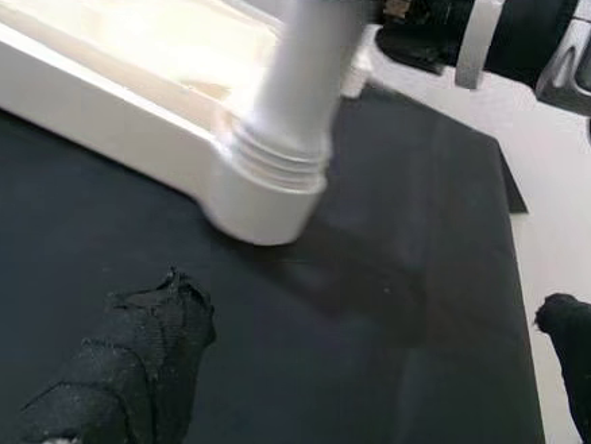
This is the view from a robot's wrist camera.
Estimate the camera's range to the spot at [423, 29]. [millimeters] Roughly is fine. Answer: Depth: 224mm.
Estimate the camera's range to the spot at [479, 35]. [millimeters] Roughly is fine. Answer: Depth: 212mm.
Estimate the camera's range to the spot at [45, 136]. [millimeters] Roughly is fine. Answer: Depth: 315mm.
Estimate the camera's range to the spot at [209, 325]. [millimeters] Roughly is fine. Answer: Depth: 99mm.
Estimate the camera's range to the spot at [371, 209]. [millimeters] Roughly is fine. Answer: Depth: 421mm.
